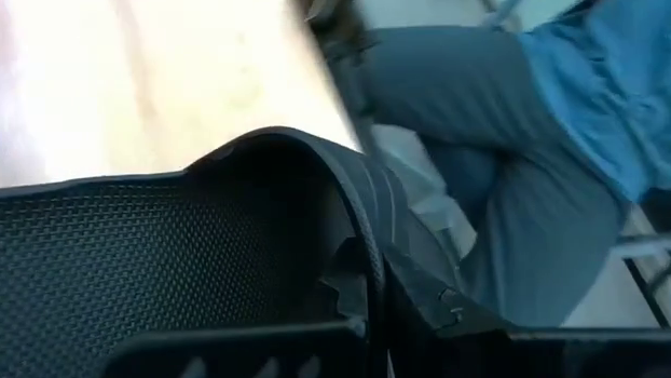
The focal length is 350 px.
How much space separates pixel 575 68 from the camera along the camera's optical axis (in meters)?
0.50

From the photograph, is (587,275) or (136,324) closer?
(136,324)

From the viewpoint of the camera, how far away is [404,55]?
0.55m

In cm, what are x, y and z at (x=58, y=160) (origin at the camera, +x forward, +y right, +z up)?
(16.4, -12.9, 1.3)

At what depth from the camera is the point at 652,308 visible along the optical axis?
1.47 metres

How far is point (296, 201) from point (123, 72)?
0.13m

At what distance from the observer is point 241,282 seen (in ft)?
0.46

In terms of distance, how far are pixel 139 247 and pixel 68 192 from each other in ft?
0.11

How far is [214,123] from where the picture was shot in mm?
197

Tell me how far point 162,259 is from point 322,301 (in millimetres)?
94

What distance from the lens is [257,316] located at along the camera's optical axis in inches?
5.48

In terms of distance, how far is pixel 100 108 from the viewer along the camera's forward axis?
0.18 metres

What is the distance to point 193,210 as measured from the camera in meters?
0.14

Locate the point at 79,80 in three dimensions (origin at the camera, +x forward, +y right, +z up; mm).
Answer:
(180, -131, 56)

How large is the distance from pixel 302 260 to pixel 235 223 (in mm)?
32

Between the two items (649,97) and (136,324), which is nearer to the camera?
(136,324)

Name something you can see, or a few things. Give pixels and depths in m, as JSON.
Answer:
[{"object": "seated person", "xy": [555, 134], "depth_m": 0.506}]
